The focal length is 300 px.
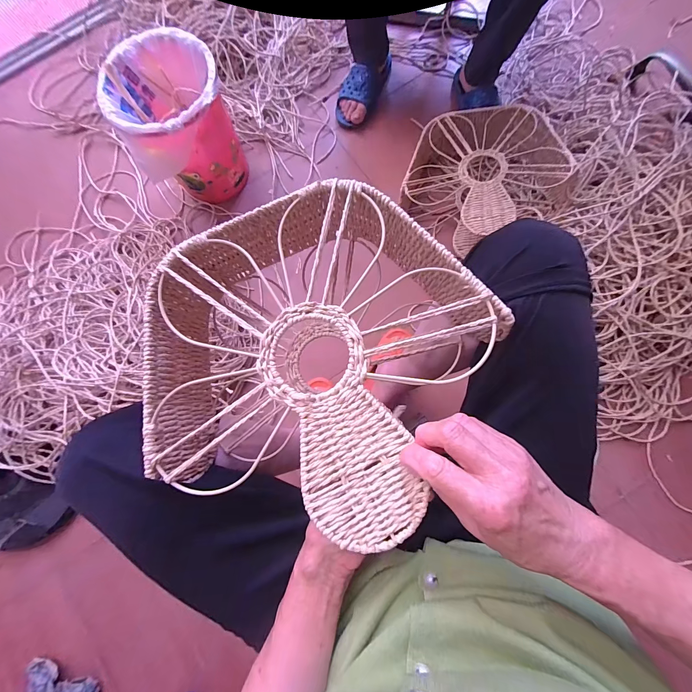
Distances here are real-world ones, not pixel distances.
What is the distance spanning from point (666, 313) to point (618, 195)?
10.50 inches

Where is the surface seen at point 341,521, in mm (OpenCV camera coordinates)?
(-4, 153, 260)

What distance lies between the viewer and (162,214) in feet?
2.719

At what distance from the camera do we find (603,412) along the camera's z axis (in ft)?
2.276

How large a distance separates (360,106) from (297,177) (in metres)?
0.253

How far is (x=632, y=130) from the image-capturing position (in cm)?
60.3

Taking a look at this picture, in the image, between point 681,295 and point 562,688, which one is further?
point 681,295

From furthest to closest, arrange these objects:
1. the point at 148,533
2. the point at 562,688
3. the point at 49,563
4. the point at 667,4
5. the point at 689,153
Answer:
the point at 667,4 → the point at 49,563 → the point at 689,153 → the point at 148,533 → the point at 562,688

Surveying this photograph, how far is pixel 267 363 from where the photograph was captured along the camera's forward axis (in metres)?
0.293

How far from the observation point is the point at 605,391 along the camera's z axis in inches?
27.53

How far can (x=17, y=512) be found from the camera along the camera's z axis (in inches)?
28.48

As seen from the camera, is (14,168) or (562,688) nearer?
(562,688)

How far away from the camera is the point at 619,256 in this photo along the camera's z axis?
639 mm

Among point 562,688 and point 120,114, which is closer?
point 562,688

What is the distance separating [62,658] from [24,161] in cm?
128.5

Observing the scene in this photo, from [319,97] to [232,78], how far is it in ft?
0.800

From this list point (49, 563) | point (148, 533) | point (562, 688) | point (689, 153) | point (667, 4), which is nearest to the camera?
point (562, 688)

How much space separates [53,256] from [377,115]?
956 mm

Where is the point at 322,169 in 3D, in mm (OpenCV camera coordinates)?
(-65, -498, 841)

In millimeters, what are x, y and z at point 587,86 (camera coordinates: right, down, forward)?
(585, -630, 725)

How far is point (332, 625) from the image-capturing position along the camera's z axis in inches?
10.86

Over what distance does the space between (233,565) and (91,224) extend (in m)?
0.964

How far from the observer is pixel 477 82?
76.0 cm
